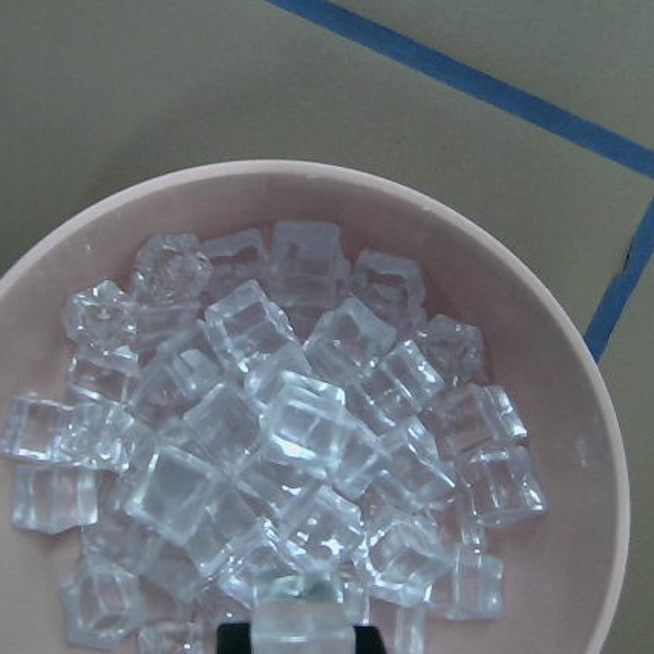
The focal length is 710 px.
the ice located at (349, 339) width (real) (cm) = 2.8
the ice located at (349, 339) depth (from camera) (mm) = 236
